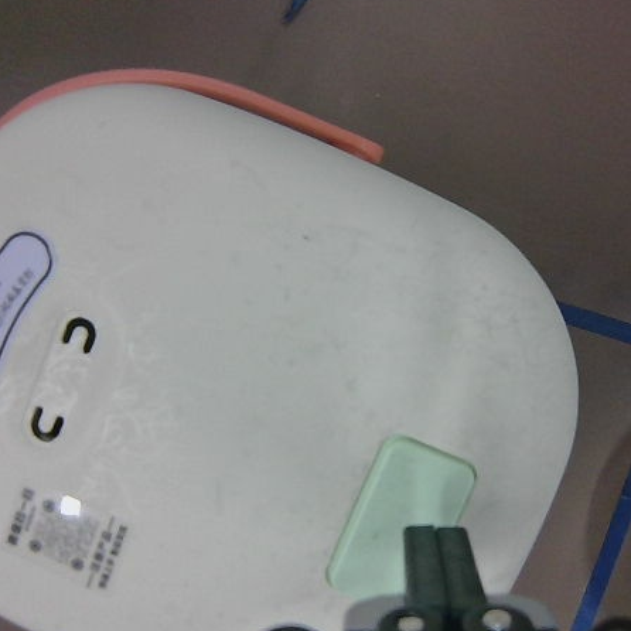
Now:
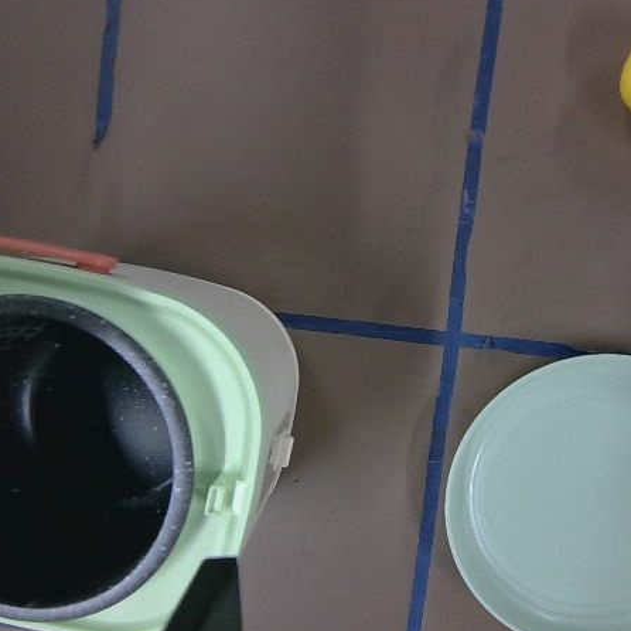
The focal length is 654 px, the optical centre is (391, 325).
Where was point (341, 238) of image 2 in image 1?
[573, 197]
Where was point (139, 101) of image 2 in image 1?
out of view
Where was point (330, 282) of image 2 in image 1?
[547, 250]
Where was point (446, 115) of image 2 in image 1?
out of view
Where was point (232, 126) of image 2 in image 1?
[466, 30]
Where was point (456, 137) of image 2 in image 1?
out of view
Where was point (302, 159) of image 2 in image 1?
[545, 88]
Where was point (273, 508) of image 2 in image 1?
hidden
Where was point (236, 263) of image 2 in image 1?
hidden
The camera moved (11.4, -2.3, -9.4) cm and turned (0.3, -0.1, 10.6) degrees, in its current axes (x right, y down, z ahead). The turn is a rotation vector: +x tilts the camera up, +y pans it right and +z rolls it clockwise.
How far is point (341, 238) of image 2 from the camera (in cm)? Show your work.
Same point in image 1: (573, 197)
Lens distortion: small
Without the rotation = (573, 197) rotated by (-0.3, 0.1, -10.6) degrees = (548, 169)
Shift in x = 548 − 341 = 207 px
Pixels from centre = 548 − 391 = 157 px
Depth = (focal length × move right − pixels from centre × move ahead) / shift = (654 × 11.4 − 157 × (-9.4)) / 207 = (7455.6 − (-1475.8)) / 207 = 8931.4 / 207 = 43.1 cm
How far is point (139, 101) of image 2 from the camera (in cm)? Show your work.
Same point in image 1: out of view, so can't triangulate
Estimated depth ≈ 42.9 cm
